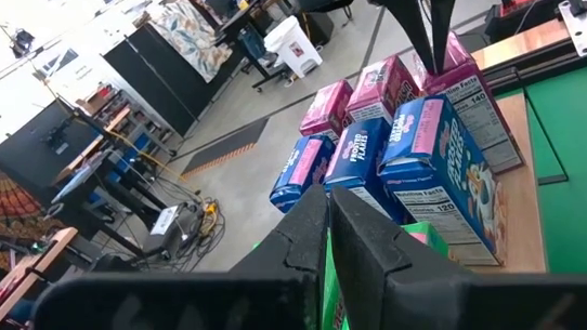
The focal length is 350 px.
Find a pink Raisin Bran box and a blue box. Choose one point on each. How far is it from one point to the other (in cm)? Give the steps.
Pink Raisin Bran box: pixel (325, 122), depth ~ 35.7 cm
Blue box: pixel (435, 173), depth ~ 22.0 cm
Gap across the image ~ 6.9 cm
Depth gap = 35.7 - 22.0 = 13.7 cm
Straight-line distance = sqrt(gap across the image**2 + depth gap**2) = sqrt(6.9**2 + 13.7**2) = 15.3 cm
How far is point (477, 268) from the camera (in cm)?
27.0
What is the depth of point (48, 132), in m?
2.725
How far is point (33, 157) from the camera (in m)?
2.637
